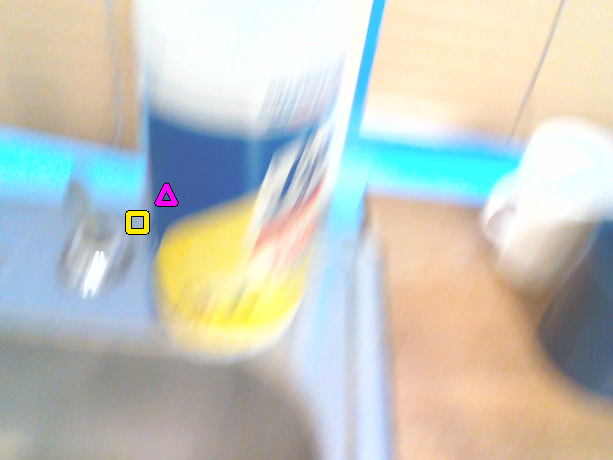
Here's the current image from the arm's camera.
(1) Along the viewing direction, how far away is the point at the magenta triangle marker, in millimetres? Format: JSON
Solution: {"estimate_mm": 293}
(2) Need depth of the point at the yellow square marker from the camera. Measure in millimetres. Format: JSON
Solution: {"estimate_mm": 443}
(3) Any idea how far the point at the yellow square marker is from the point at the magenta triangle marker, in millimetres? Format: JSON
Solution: {"estimate_mm": 161}
